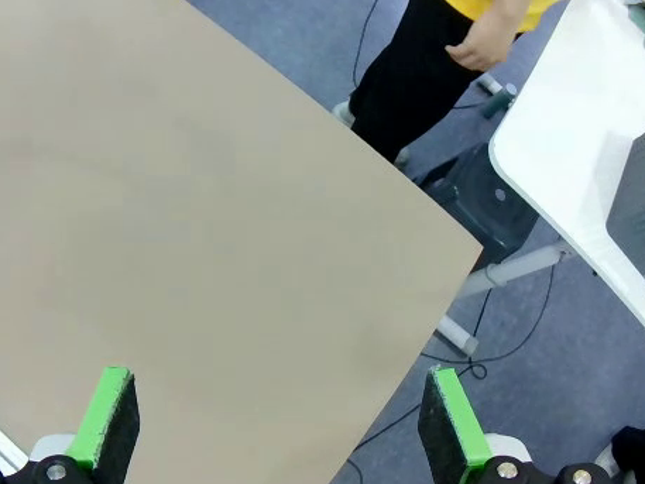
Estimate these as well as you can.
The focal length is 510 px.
(1) How far is the spot at (487, 88) from me, looking through this camera in meters? Leave out the unit.
Solution: 2.00
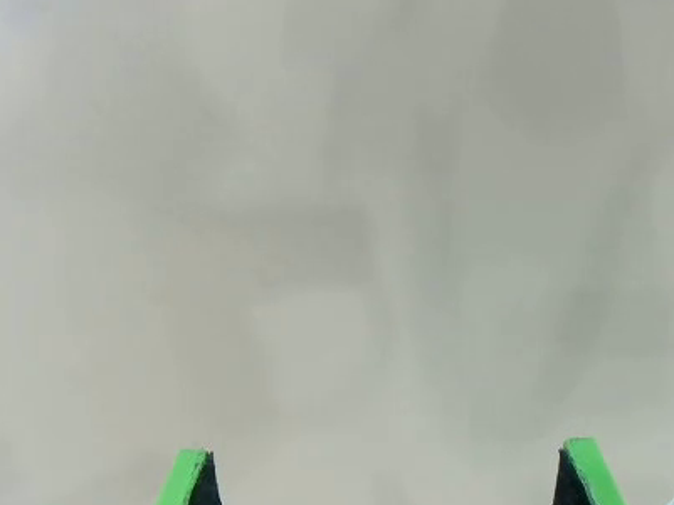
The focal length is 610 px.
(2) How far is the spot at (525, 78) from me, looking through this camera in meters? Leave out the unit.
Solution: 0.27
